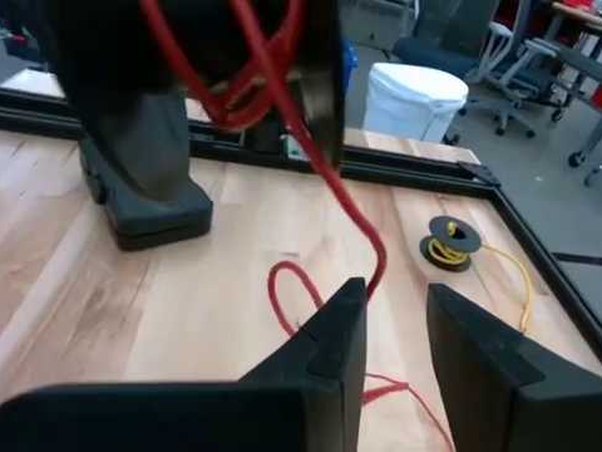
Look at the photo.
Q: Distance the end effector must still advance to come level with the small black spool located at column 463, row 242?
(A) 14 inches (B) 7 inches
A: (A)
Q: Do you need to move left to be aligned with the small black spool located at column 463, row 242?
(A) Yes (B) No
A: (B)
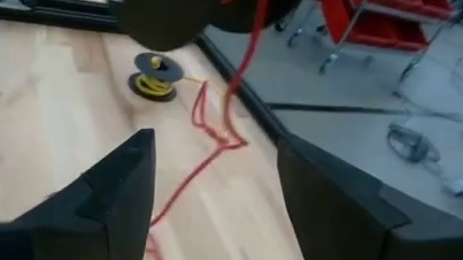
Q: Distance the end effector must still advance to come level with the labelled disc located at column 166, row 98?
(A) 14 inches (B) 9 inches
A: (A)
Q: Do you need to move left to be aligned with the labelled disc located at column 166, row 98?
(A) Yes (B) No
A: (A)
